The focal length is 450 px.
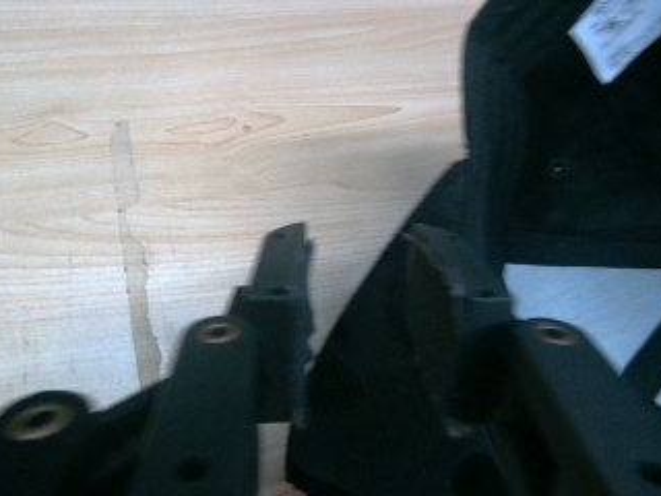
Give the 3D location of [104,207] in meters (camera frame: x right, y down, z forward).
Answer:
(-0.100, -0.018, 0.195)

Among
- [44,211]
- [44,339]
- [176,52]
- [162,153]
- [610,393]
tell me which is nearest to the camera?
[610,393]

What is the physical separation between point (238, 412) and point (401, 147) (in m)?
0.215

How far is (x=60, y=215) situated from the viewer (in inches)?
7.41

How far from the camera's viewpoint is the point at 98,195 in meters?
0.198

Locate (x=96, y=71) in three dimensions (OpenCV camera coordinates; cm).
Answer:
(-12.8, -9.6, 23.9)

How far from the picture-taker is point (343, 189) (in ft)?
0.737

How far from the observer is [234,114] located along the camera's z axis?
240 millimetres

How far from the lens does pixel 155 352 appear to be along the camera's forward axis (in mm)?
165

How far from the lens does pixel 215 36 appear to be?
0.900 ft

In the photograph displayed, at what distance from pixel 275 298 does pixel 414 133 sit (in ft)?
0.667

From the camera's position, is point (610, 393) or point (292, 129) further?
point (292, 129)

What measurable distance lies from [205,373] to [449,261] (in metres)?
0.052

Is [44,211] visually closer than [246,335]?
No

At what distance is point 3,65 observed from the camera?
22.9cm

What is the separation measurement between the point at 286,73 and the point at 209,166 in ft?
0.286

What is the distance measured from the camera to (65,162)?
0.668 ft

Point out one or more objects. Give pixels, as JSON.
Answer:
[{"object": "white label", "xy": [624, 25]}, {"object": "cap", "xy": [604, 156]}]
